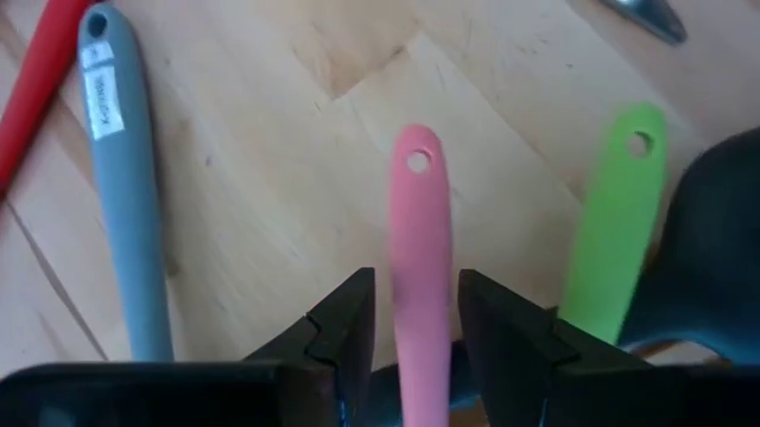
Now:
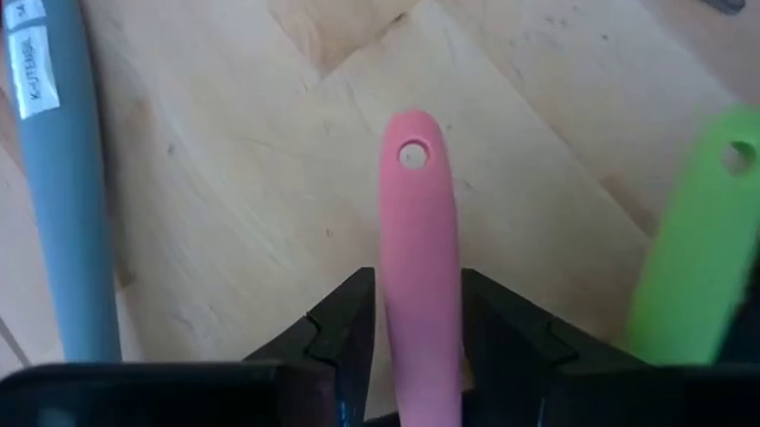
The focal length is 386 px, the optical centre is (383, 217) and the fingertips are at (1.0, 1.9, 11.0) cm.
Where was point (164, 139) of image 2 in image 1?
[203, 152]
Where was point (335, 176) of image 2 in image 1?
[343, 181]
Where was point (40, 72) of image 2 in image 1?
[110, 103]
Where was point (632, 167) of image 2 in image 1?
[591, 170]
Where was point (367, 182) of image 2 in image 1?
[370, 186]
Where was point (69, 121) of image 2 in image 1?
[131, 142]
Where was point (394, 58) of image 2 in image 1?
[394, 83]
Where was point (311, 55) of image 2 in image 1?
[323, 82]
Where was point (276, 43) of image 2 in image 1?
[294, 73]
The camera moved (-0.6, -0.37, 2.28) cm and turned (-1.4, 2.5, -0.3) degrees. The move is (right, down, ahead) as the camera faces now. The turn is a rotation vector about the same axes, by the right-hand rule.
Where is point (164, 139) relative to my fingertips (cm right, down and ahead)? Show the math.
Same point in image 1: (203, 152)
Lens distortion: small
Corrected for the turn = (203, 152) rotated by (1.4, -2.5, 0.3) degrees = (182, 140)
Shift in x = 182 - 164 = 18 px
Pixels from centre = 182 - 383 = -201 px
Depth = (focal length * move right - pixels from centre * move ahead) / shift = (386 * (-0.6) - (-201) * 2.28) / 18 = (-231.6 - (-458.28)) / 18 = 226.68 / 18 = 12.6 cm
Right of the camera = (x - centre x) * depth / focal length = (164 - 383) * 12.6 / 386 = -7.1 cm
Down from the camera = (y - centre y) * depth / focal length = (139 - 217) * 12.6 / 386 = -2.5 cm
From the fingertips = (right, down, depth) - fingertips = (-7.1, -2.5, 12.6) - (1.0, 1.9, 11.0) = (-8.1, -4.4, 1.6) cm
Between the fingers? no
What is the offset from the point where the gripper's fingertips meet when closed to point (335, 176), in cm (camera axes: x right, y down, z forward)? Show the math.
Same point in image 1: (343, 181)
Lens distortion: small
Corrected for the turn = (343, 181) rotated by (1.4, -2.5, 0.3) degrees = (326, 171)
Shift in x = 326 - 335 = -9 px, too small to triangulate
Depth ≈ 11.8 cm
Right of the camera = (x - centre x) * depth / focal length = (335 - 383) * 11.8 / 386 = -1.5 cm
Down from the camera = (y - centre y) * depth / focal length = (176 - 217) * 11.8 / 386 = -1.3 cm
From the fingertips = (right, down, depth) - fingertips = (-1.5, -1.3, 11.8) - (1.0, 1.9, 11.0) = (-2.5, -3.2, 0.8) cm
Between the fingers? no
